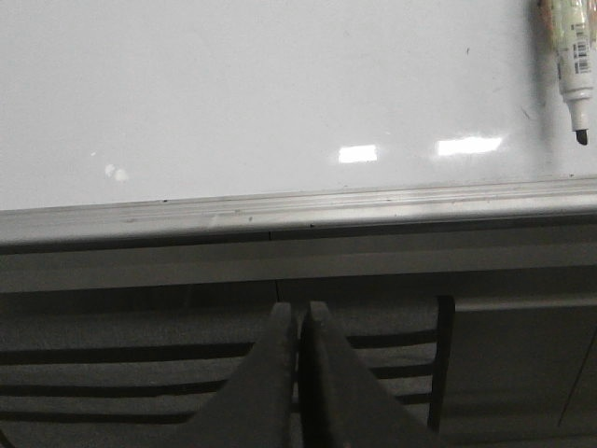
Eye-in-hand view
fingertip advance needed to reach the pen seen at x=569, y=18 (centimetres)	14.3
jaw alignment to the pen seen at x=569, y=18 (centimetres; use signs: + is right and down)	(13.3, -7.8)
